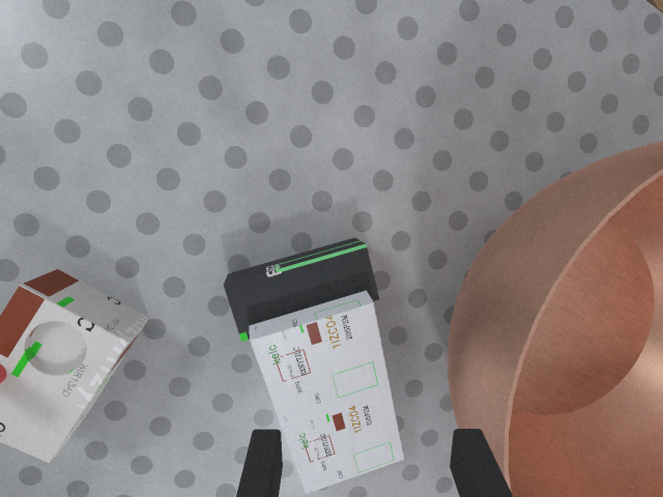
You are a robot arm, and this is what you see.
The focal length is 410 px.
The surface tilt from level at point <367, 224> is 0 deg.
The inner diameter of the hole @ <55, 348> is 2.6 centimetres.
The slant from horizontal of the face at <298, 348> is 14 deg.
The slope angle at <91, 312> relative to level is 90 deg.
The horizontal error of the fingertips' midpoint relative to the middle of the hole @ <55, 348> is 12.5 centimetres.
